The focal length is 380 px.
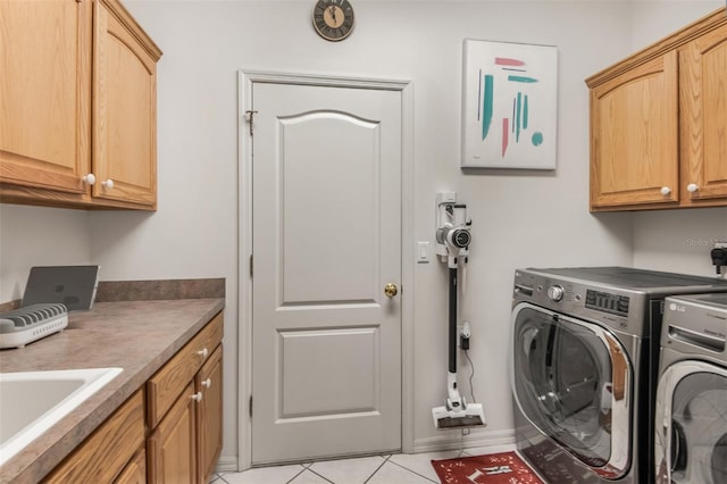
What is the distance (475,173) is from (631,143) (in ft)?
2.58

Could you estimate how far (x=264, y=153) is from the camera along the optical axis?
1.98 meters

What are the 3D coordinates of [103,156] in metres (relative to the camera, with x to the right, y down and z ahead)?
(-0.95, -0.31, 1.38)

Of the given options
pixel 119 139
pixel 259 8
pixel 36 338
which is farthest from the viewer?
pixel 259 8

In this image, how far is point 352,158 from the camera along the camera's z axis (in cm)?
205

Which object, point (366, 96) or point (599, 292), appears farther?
point (366, 96)

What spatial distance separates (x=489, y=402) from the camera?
2205mm

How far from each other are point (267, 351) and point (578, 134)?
2.19 m

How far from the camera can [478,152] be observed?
7.00ft

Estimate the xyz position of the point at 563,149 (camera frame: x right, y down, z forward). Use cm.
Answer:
(120, -55, 226)

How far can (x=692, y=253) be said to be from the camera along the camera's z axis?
6.53 feet

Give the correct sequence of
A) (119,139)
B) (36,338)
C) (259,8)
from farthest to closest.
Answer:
(259,8) > (119,139) > (36,338)

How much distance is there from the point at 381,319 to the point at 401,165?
2.82ft

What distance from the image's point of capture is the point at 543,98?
220cm

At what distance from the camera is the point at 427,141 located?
2127mm

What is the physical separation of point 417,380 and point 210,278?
1.25 meters

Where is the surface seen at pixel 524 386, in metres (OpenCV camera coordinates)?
(0.86, 0.77, 2.02)

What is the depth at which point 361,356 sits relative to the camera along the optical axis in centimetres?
207

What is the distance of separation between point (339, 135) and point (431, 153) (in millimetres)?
525

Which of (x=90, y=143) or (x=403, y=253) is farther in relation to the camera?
(x=403, y=253)

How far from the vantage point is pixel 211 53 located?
1.95 metres

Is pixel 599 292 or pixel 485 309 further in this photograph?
pixel 485 309

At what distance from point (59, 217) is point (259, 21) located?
1.35 m
